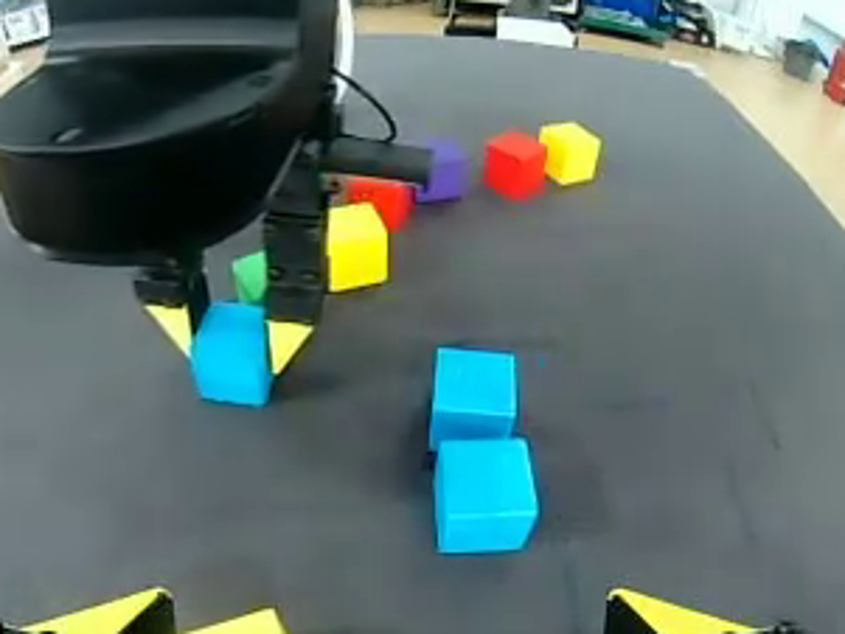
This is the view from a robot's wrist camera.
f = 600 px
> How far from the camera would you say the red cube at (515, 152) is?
13.3 in
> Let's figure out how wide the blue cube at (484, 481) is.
1.3 in
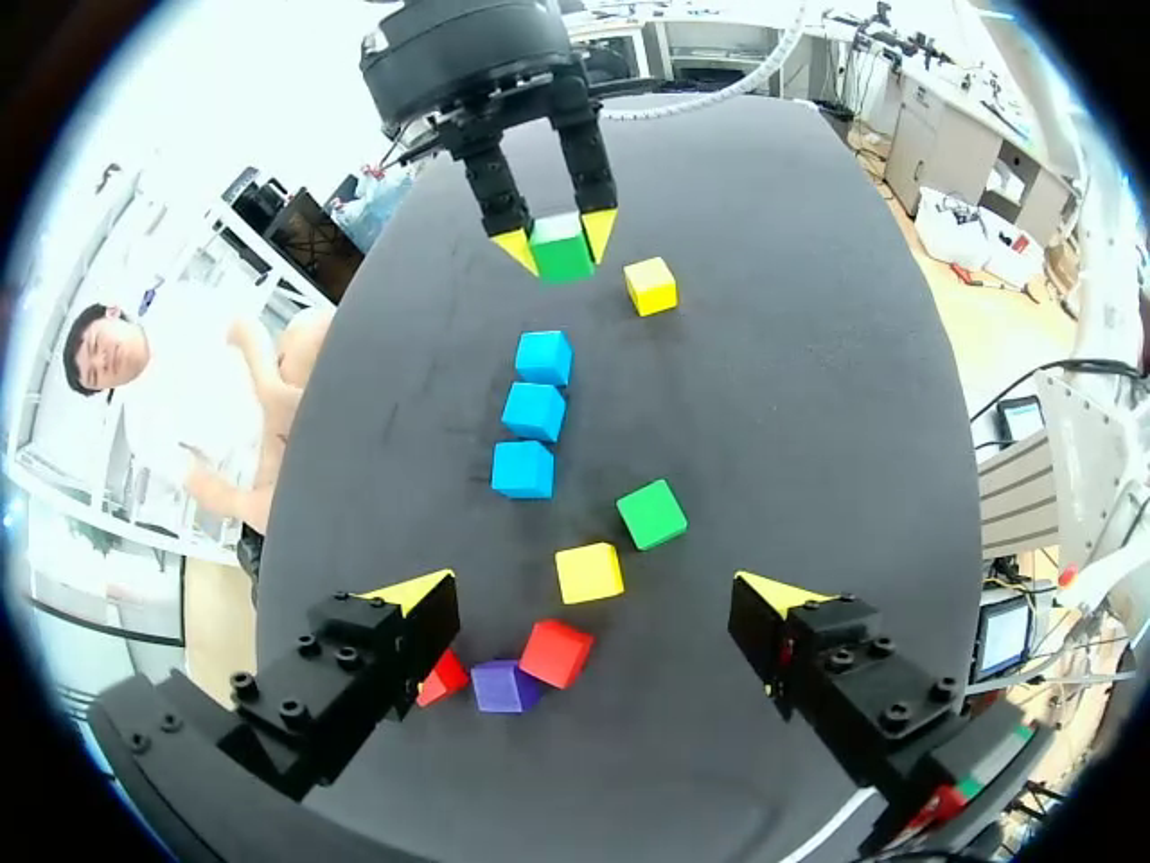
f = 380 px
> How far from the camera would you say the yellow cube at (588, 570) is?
7.8 in
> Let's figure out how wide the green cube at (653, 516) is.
1.2 in
